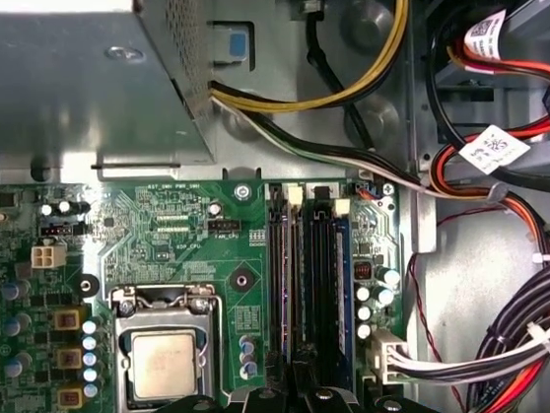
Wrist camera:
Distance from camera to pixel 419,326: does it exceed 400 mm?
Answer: Nope
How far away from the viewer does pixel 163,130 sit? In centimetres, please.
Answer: Roughly 12.0 cm
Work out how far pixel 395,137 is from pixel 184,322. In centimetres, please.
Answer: Roughly 14.4 cm
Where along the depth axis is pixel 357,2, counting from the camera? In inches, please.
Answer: Roughly 8.3 in
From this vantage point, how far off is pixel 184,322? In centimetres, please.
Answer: Roughly 18.2 cm
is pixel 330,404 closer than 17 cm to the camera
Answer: Yep
